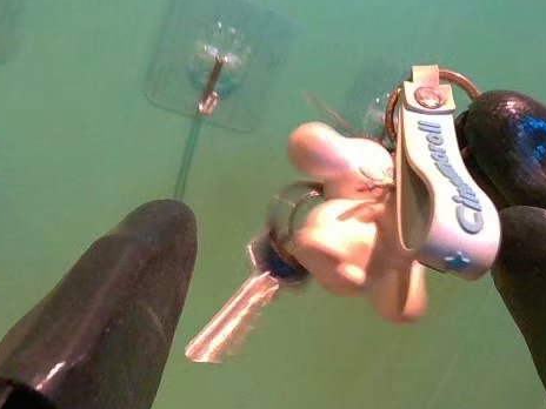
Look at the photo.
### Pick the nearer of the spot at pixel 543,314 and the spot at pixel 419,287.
spot at pixel 543,314

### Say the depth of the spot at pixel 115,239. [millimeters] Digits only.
78

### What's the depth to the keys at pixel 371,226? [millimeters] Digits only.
111

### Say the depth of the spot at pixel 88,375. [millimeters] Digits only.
62

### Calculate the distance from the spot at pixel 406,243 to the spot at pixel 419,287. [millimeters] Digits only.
14

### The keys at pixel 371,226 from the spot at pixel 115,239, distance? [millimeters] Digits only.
58

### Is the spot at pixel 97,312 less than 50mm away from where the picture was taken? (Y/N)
N

